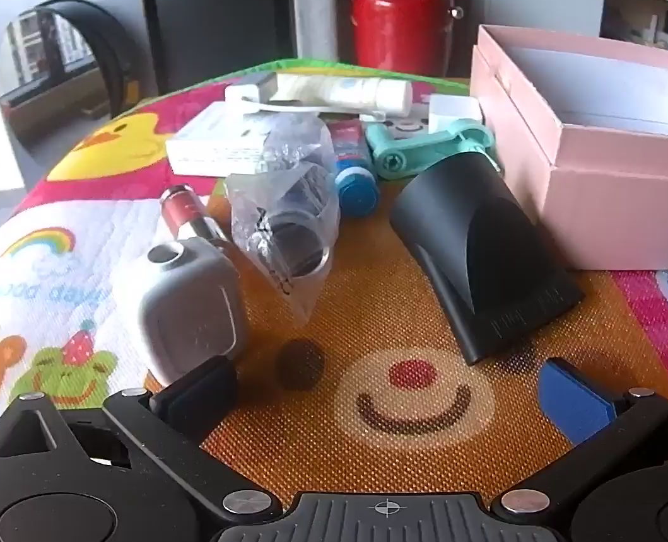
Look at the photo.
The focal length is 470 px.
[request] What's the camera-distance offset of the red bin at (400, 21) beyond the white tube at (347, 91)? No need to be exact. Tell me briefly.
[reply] Around 0.67 m deeper.
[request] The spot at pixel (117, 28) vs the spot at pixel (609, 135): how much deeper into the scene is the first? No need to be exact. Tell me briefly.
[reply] My estimate is 0.86 m.
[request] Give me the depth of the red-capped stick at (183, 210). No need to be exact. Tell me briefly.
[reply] Looks like 0.21 m.
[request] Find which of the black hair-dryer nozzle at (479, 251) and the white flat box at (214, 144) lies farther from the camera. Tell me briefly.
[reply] The white flat box, by depth.
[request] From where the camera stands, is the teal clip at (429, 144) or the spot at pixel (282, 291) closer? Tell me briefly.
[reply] The spot at pixel (282, 291), I think.
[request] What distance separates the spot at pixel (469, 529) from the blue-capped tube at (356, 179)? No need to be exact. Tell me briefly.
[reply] About 0.18 m apart.
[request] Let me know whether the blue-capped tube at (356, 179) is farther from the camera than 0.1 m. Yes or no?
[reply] Yes
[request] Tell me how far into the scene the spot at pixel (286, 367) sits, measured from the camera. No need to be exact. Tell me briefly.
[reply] The camera is 0.17 m from the spot at pixel (286, 367).
